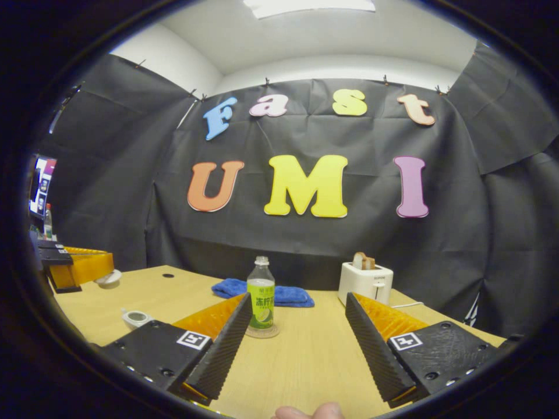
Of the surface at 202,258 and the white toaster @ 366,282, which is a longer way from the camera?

The surface at 202,258

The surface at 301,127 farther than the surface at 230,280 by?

0.189 m

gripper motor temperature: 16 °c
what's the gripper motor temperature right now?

the gripper motor is at 16 °c.

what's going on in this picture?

a fisheye view of a gripper over a wooden table with a green-labelled bottle, a blue towel and a white toaster, in front of a black backdrop with colourful letters.

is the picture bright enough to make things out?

yes, the scene is well lit and easy to make out.

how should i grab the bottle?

grip it gently around the middle, keeping it upright

